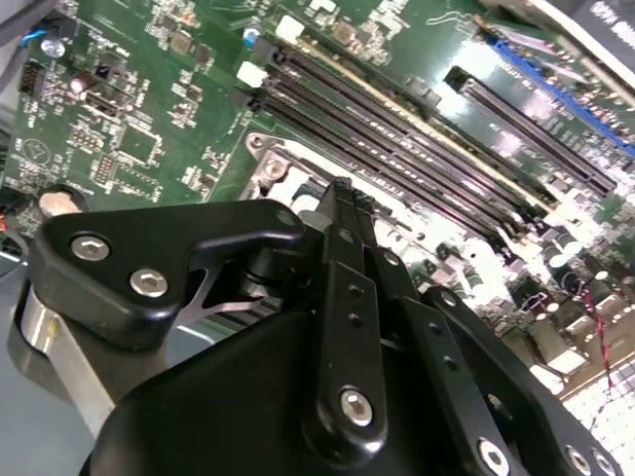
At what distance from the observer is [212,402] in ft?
0.198

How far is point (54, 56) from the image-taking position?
0.161 m

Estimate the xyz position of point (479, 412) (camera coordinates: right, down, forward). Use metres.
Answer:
(0.029, 0.031, 0.073)

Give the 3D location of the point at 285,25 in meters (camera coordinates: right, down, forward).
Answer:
(-0.011, -0.072, 0.137)

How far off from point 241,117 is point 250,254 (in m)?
0.092

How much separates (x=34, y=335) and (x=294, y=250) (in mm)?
61

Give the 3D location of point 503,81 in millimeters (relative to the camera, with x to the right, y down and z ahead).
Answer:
(76, -64, 166)

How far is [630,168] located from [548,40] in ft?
0.409

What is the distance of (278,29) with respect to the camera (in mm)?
137

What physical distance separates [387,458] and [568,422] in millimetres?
48

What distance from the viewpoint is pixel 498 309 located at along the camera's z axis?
236mm

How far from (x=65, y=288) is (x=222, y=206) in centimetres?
4.4

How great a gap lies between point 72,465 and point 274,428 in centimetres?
31.1

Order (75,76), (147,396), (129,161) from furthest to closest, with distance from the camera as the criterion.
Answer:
(129,161), (75,76), (147,396)

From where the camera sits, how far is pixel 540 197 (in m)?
0.188

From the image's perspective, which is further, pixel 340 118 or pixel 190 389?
pixel 340 118

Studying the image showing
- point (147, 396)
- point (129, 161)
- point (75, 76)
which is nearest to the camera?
point (147, 396)

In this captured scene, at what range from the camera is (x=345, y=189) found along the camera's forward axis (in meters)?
0.156

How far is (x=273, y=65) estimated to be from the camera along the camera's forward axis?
6.07 inches

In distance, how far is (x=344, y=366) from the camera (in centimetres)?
7.0

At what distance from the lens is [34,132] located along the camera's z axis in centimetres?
17.9

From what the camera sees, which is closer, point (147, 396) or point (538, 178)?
point (147, 396)

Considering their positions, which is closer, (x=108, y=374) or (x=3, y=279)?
(x=108, y=374)
